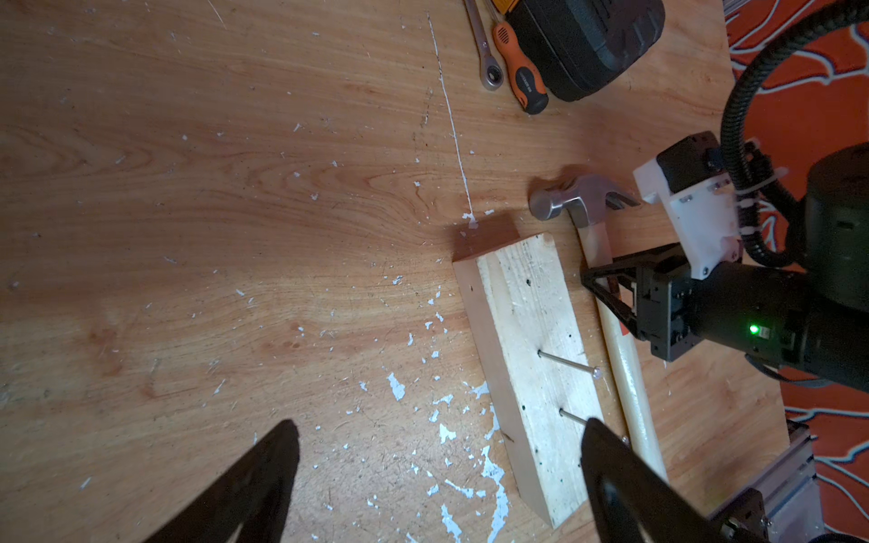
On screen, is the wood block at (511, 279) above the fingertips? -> Yes.
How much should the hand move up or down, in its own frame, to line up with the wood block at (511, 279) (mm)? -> The gripper should go 27 mm down.
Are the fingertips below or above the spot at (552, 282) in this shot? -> The fingertips appear below the spot at (552, 282) in the shot.
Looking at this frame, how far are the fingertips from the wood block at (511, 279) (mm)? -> Distance is 152 mm.
